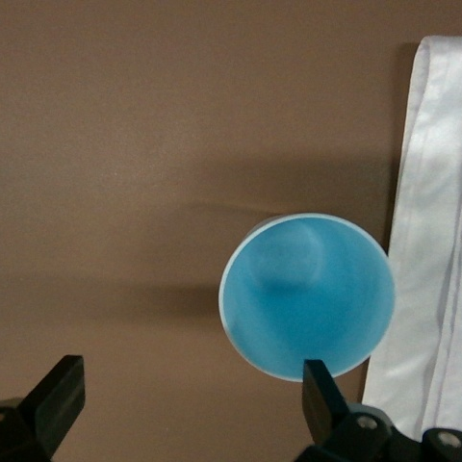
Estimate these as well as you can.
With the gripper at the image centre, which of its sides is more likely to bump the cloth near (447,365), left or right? Right.
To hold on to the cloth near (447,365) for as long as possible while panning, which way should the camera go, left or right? Right.
